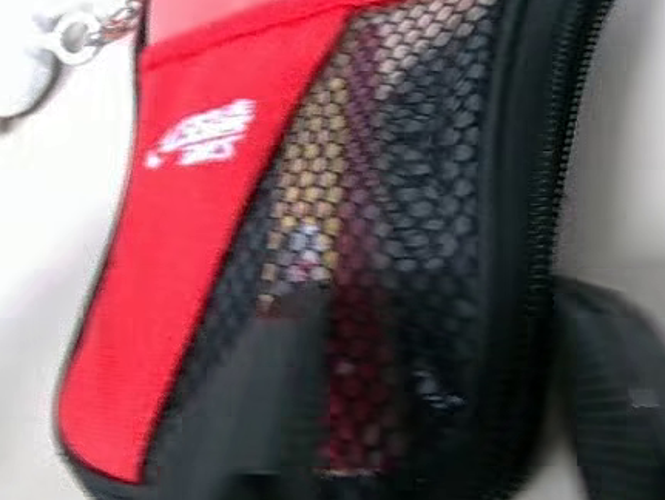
**Question:** i need the depth for the spot at x=99, y=329
Measure in cm. Tell me briefly.
**Answer:** 15.3cm from the camera.

**Question:** How far from the camera would you say the spot at x=195, y=327 is? Measure in cm. Tell me briefly.
**Answer:** The depth is 12.5cm.

**Question:** Is it the spot at x=384, y=102 or the spot at x=526, y=226 that's farther from the camera? Tell me briefly.
**Answer:** The spot at x=384, y=102 is more distant.

**Question:** which is nearer, the spot at x=193, y=179 or the spot at x=148, y=119
Tell me briefly.
**Answer:** The spot at x=193, y=179 is in front.

**Question:** At what distance from the camera does the spot at x=323, y=67 appear? Measure in cm. Tell me briefly.
**Answer:** Estimated at 13.2cm.

**Question:** How far off is the spot at x=384, y=102 from the spot at x=99, y=329? Measure in cm. Tell me briefly.
**Answer:** About 8.9cm.

